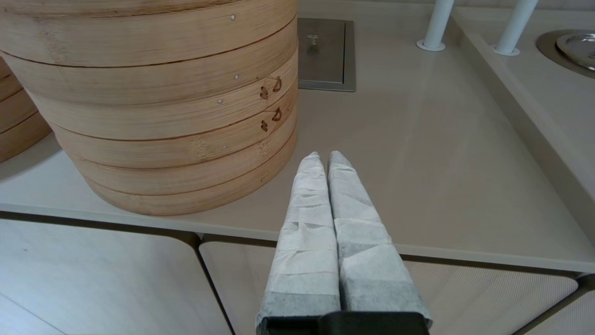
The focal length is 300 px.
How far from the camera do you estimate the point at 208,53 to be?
0.557ft

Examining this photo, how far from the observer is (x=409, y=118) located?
13.48 inches

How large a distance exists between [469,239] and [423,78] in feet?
0.790

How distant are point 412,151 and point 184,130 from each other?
22.2cm

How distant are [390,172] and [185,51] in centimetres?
20.8

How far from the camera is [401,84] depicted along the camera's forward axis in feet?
1.276

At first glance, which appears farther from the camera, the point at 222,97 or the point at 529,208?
the point at 529,208

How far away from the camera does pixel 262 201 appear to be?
259mm

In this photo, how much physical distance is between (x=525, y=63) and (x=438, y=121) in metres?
0.231

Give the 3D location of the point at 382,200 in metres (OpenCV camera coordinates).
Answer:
(0.075, 0.029, 0.268)

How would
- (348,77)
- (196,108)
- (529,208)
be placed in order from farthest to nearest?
(348,77) > (529,208) > (196,108)

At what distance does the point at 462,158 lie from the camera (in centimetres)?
30.0

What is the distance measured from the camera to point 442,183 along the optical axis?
27.9cm

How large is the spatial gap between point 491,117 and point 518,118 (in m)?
0.025

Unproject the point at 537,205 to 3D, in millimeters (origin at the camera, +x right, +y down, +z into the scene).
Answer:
(210, 33, 261)

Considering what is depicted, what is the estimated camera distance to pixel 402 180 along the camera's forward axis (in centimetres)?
28.3

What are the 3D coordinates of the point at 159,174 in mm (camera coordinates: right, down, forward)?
(-100, 4, 213)

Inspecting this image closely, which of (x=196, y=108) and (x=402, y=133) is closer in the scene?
(x=196, y=108)

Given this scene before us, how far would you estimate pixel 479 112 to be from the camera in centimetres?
34.9

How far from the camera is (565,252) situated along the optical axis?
23.0 cm

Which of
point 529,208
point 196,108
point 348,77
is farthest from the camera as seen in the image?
point 348,77

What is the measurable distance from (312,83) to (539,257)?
0.299 meters

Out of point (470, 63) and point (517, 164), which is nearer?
point (517, 164)
